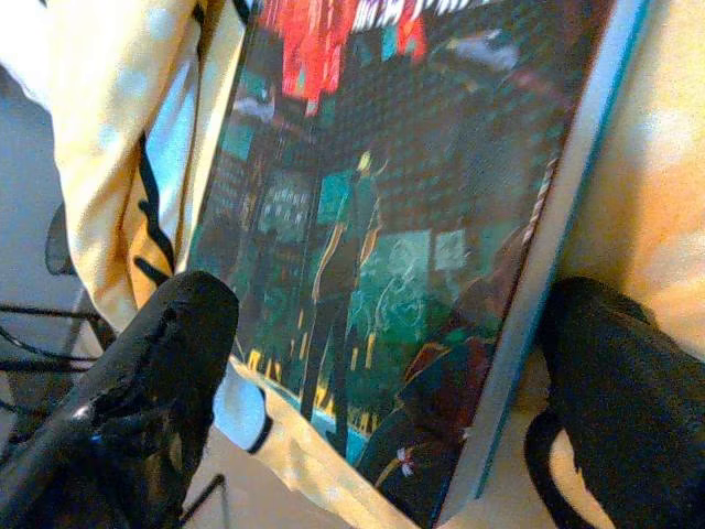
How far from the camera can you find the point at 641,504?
0.063m

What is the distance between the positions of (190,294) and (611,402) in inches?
2.94

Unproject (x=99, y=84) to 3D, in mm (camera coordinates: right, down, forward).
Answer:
(-104, -73, 182)

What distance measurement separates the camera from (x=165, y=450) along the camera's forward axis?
0.064 metres

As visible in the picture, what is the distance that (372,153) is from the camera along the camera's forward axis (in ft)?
0.377

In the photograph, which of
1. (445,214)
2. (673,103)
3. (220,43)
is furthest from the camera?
(220,43)

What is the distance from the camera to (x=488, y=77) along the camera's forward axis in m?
0.092

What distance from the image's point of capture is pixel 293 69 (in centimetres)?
14.7

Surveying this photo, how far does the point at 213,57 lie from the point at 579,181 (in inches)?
6.42

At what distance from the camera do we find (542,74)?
8.3cm

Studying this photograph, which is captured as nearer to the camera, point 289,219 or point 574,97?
point 574,97

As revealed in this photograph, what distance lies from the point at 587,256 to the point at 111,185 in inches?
7.38

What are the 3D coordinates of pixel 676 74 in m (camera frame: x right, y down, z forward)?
(0.054, -0.031, 0.075)

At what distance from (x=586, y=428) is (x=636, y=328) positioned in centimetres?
1.9

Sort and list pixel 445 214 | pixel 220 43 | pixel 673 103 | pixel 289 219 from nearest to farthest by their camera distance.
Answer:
pixel 673 103 < pixel 445 214 < pixel 289 219 < pixel 220 43

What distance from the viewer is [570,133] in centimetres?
7.9

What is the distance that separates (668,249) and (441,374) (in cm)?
4.8

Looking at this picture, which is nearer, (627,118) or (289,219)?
(627,118)

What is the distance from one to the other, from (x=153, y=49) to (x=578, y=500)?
204mm

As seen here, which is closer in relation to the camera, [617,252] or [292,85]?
[617,252]

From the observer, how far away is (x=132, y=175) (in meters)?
0.198

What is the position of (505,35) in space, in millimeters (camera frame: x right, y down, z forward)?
(30, -46, 90)

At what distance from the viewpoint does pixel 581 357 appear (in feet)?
0.266
